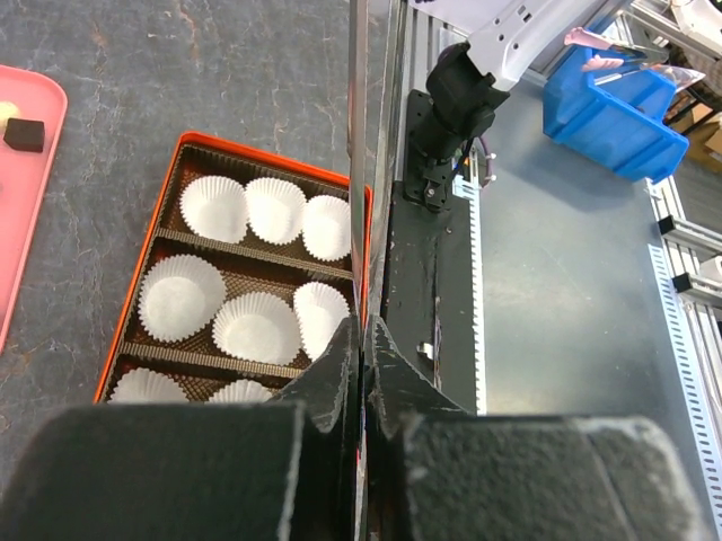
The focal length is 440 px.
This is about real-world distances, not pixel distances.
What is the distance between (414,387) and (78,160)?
46.3cm

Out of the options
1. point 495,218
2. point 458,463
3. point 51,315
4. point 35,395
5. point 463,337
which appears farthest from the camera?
point 495,218

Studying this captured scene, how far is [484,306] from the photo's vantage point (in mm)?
546

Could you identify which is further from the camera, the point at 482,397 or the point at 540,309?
the point at 540,309

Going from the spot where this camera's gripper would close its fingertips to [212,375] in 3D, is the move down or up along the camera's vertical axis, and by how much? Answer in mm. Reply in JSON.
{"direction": "down", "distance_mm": 67}

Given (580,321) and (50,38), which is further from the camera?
(580,321)

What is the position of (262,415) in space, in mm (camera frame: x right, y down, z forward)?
(-8, 11, 34)

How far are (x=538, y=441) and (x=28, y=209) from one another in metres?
0.477

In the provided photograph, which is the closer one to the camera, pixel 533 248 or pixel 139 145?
pixel 139 145

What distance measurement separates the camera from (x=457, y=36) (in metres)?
0.772

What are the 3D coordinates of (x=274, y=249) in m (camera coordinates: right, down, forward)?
(-0.091, -0.022, 0.436)

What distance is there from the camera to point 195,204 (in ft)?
1.376

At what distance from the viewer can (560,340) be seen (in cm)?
57.0

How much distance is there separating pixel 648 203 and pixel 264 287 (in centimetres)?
72.0

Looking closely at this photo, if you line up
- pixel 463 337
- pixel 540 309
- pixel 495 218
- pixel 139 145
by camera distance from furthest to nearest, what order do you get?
pixel 495 218, pixel 540 309, pixel 463 337, pixel 139 145

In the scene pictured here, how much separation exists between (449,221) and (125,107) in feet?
1.303

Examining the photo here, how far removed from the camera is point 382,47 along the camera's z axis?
0.682m

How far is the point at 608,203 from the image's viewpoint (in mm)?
741

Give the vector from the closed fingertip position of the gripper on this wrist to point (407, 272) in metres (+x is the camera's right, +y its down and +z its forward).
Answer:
(0.049, -0.019, 0.373)

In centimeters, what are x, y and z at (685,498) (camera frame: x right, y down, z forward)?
(2.2, 1.6, 3.0)

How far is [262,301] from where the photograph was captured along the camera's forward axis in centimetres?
40.7

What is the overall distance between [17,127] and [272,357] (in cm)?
31.2

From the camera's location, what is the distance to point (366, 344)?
0.117 metres

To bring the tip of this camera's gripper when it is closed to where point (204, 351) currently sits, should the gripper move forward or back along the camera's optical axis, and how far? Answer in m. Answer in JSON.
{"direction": "forward", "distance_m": 0.221}

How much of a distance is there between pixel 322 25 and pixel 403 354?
0.495 metres

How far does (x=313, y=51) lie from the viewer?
616 millimetres

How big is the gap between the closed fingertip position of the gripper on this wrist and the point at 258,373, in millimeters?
244
